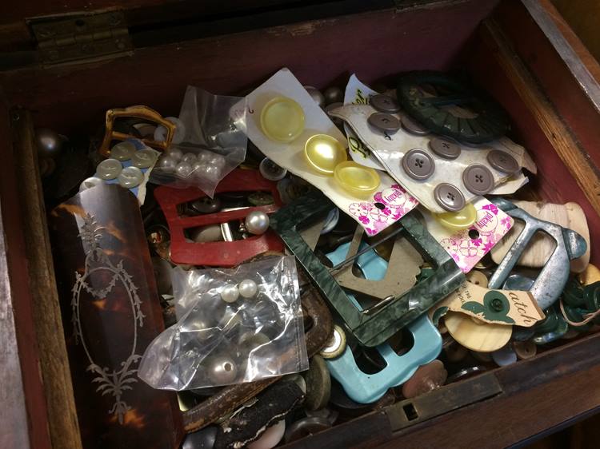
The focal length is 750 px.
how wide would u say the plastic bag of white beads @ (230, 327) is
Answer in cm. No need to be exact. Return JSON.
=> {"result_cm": 5}
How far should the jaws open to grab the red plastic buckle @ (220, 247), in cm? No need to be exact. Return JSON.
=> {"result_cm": 5}
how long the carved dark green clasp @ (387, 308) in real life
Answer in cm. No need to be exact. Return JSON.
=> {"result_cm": 8}
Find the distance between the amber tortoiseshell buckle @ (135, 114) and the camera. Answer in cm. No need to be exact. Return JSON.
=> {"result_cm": 34}
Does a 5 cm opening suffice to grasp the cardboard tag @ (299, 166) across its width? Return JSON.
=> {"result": true}
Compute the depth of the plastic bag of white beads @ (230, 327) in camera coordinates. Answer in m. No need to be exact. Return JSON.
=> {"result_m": 0.33}
